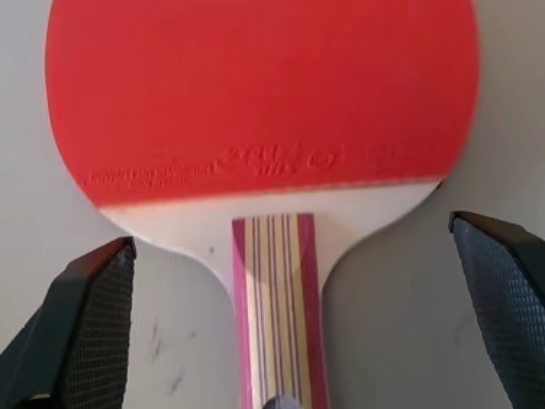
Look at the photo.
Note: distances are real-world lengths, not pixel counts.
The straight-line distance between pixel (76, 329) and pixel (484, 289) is 7.9 cm.
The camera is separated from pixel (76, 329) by 9.1 cm.
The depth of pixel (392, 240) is 19.8 cm.
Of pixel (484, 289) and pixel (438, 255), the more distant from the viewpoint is pixel (438, 255).
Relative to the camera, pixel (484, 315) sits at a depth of 11.7 cm.
